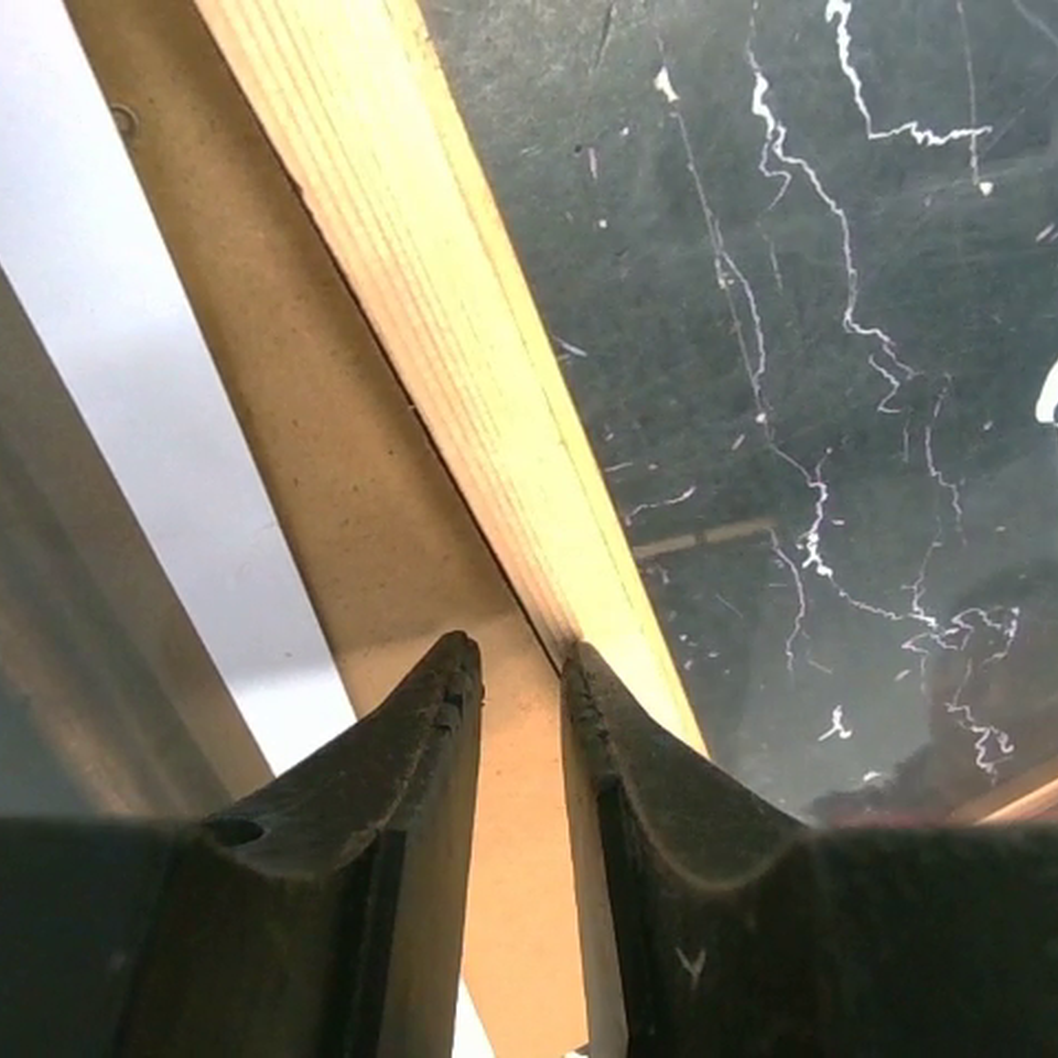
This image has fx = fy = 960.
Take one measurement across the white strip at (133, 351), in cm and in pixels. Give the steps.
Physical size ≈ 1.7 cm
Edge pixels: (67, 387), (193, 319)
Apparent size = √((193 - 67)² + (387 - 319)²) = 143 px
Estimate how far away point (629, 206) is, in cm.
12.5
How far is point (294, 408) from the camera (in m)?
0.124
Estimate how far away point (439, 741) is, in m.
0.102
